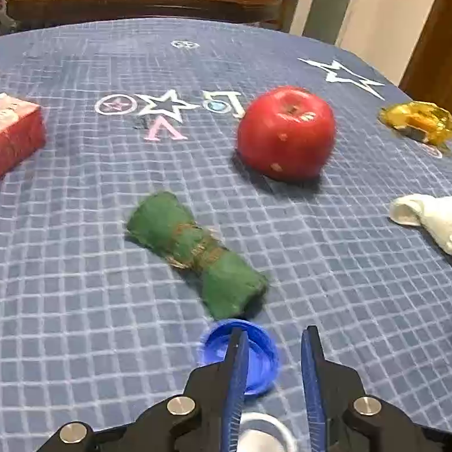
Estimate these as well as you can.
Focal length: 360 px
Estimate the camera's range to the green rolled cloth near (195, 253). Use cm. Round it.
20 centimetres
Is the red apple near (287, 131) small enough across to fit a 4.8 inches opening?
yep
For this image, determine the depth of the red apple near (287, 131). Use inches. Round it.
10 inches
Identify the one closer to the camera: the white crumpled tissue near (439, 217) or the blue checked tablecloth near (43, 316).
the blue checked tablecloth
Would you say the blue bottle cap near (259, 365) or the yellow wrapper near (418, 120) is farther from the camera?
the yellow wrapper
